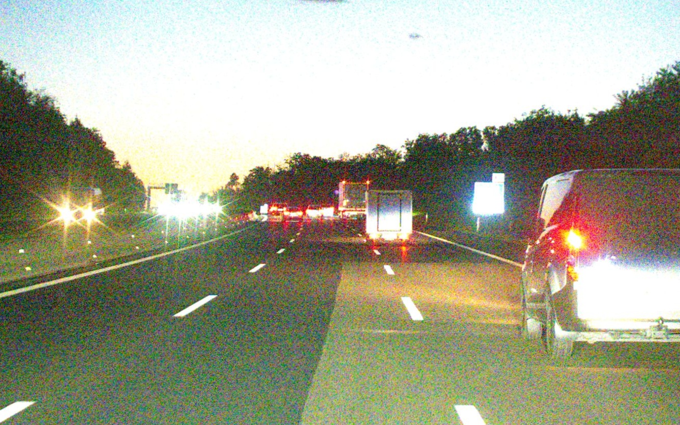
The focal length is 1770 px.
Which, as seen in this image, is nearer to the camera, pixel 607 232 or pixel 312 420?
pixel 312 420

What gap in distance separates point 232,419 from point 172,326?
10.3 metres

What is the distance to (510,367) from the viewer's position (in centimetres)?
1758

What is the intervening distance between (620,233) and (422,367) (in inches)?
101

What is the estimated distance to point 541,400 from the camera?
48.0ft

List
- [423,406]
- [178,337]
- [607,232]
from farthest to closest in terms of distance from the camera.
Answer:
[178,337] → [607,232] → [423,406]

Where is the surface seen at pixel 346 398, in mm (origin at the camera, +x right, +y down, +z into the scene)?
(53, 1533, 14654)

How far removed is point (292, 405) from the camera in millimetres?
14073

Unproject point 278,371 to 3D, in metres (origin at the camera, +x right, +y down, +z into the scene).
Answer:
(-0.60, 1.53, 17.22)

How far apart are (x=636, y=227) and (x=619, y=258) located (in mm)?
327

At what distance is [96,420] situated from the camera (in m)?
13.0

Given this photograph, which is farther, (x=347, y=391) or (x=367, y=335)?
(x=367, y=335)

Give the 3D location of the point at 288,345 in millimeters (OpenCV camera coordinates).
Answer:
(-594, 1512, 20306)

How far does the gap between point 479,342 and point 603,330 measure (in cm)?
493

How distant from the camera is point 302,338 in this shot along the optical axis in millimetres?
21408

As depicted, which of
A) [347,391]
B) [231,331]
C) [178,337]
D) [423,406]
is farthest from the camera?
[231,331]

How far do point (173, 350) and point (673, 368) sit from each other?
5.39 meters

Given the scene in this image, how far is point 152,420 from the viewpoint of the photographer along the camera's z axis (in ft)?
42.6

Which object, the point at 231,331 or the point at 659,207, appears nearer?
the point at 659,207

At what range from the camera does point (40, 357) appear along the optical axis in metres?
18.5

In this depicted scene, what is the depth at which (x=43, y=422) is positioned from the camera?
1288 cm

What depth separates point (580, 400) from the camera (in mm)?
14571

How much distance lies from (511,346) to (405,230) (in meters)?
52.2
